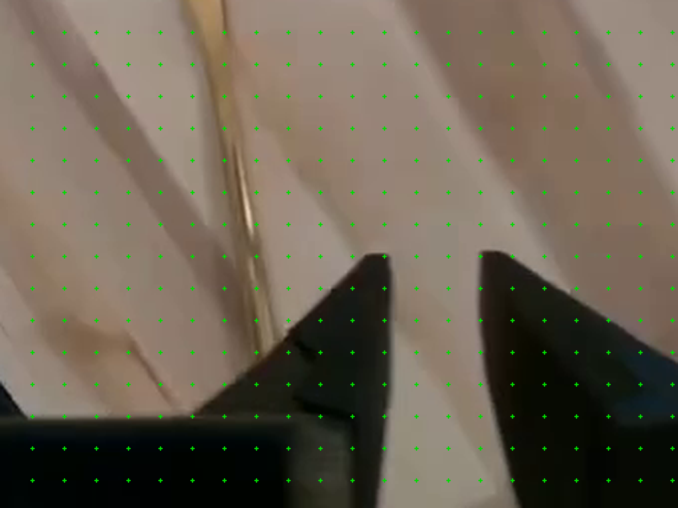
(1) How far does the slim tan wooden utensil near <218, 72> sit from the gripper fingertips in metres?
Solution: 0.121 m
